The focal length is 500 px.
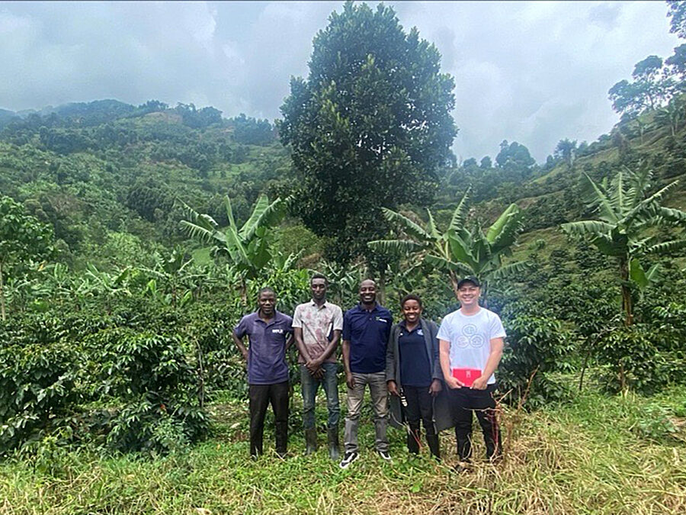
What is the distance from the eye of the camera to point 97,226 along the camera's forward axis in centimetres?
3244

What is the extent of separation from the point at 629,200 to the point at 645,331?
2698mm

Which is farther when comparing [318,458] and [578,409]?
[578,409]

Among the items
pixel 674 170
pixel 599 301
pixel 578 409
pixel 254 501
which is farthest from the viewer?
pixel 674 170

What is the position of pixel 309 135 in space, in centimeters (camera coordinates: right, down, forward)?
(-66, -241, 989)

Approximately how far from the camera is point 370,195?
9.73 m

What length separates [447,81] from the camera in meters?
10.0

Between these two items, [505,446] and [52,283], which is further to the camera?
[52,283]

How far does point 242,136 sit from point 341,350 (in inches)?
3063

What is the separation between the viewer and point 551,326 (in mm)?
4981

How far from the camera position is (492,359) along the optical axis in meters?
3.28

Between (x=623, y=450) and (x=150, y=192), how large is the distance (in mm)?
40920

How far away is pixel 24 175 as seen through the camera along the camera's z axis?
40.3m

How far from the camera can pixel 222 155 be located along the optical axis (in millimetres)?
64352

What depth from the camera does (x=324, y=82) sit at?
9952 mm

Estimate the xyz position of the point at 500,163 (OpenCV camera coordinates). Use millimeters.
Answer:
(20437, -12168, 63588)

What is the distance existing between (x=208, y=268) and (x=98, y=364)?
44.3 feet

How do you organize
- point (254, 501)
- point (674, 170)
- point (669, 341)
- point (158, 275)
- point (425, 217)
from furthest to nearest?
point (674, 170), point (158, 275), point (425, 217), point (669, 341), point (254, 501)

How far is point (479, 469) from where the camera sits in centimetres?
317

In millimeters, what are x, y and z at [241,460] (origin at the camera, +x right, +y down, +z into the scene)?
(-824, 1652, 4127)

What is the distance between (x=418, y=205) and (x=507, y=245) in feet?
11.3

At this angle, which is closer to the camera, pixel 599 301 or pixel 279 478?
pixel 279 478

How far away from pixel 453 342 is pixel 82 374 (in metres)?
3.33
